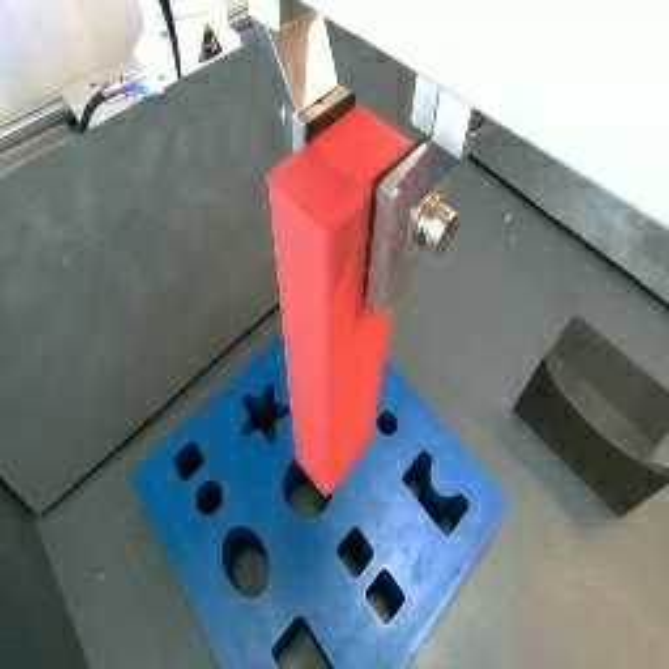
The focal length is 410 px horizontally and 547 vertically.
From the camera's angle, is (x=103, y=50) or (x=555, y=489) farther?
(x=103, y=50)

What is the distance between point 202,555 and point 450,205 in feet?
1.517

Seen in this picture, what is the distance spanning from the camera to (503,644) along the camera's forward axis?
1.095 ft

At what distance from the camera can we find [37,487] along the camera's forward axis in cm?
36.8

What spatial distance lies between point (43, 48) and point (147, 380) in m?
0.507

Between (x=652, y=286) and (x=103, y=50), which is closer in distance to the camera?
(x=652, y=286)

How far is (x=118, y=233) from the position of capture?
380 millimetres

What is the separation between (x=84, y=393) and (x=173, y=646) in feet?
0.613

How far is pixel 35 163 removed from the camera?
32.5 centimetres

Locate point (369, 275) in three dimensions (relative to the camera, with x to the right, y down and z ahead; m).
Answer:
(0.015, -0.016, 0.138)

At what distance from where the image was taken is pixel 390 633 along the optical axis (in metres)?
0.293

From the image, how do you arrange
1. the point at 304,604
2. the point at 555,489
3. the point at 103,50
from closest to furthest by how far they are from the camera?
1. the point at 304,604
2. the point at 555,489
3. the point at 103,50

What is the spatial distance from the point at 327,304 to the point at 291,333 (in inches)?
1.25

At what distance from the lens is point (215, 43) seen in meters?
0.549

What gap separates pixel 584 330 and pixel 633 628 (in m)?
0.212

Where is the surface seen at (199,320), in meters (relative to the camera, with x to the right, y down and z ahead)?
(-0.135, -0.014, 0.435)

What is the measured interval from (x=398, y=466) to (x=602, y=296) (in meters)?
0.342

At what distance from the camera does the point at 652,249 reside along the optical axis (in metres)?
0.491

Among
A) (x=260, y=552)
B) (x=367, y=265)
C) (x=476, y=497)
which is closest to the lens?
(x=367, y=265)

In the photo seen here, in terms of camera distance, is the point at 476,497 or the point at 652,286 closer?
the point at 476,497

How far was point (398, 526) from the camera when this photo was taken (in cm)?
32.8

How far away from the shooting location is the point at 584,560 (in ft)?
1.193

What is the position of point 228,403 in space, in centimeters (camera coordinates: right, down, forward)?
(-9.0, 4.6, 37.6)
